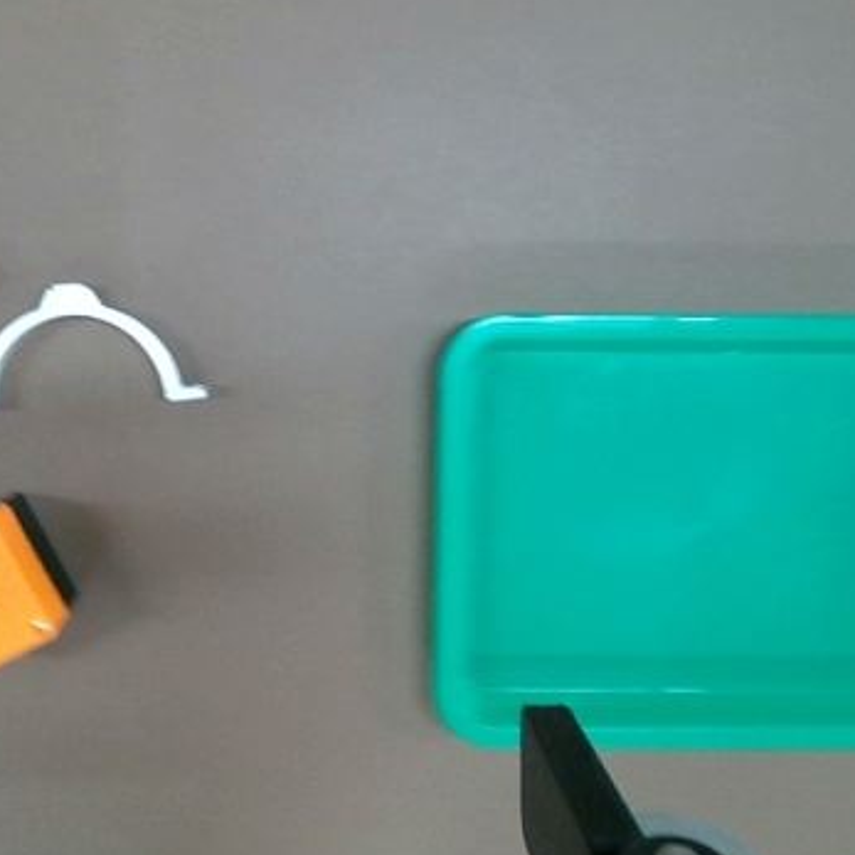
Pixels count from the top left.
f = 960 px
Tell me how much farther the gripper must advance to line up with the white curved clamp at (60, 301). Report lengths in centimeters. ~41 centimeters
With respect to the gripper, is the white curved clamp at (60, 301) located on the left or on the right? left
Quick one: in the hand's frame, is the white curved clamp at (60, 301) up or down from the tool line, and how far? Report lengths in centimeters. 6 centimeters up
